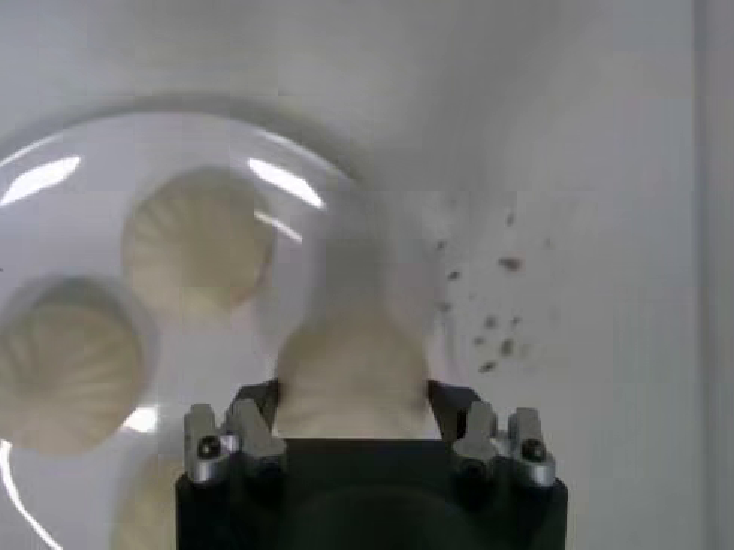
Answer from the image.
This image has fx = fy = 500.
- estimated depth of the surface at (99, 368) (metres): 0.26
- farther one between the surface at (531, 145) and the surface at (45, 381): surface at (531, 145)
- distance between the surface at (716, 508) and the surface at (444, 72) (metres): 0.34
- camera depth of the surface at (444, 72) (metres): 0.32
- 3D dist the surface at (531, 145) to the surface at (45, 381) (metres): 0.32
